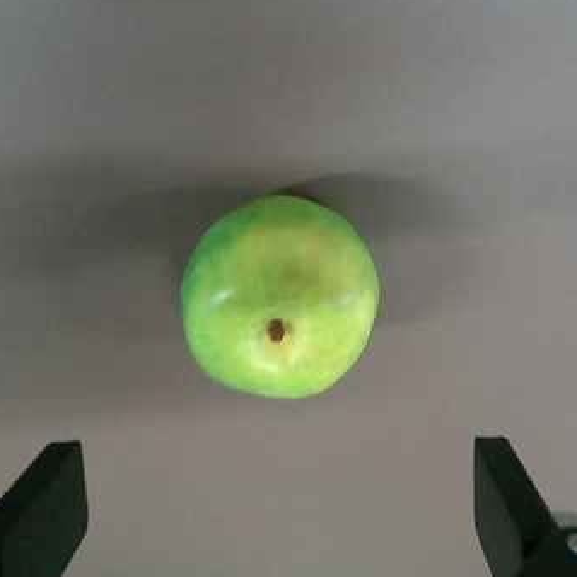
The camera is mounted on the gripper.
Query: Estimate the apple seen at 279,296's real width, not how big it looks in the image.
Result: roughly 80 mm
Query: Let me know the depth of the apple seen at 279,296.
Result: roughly 256 mm
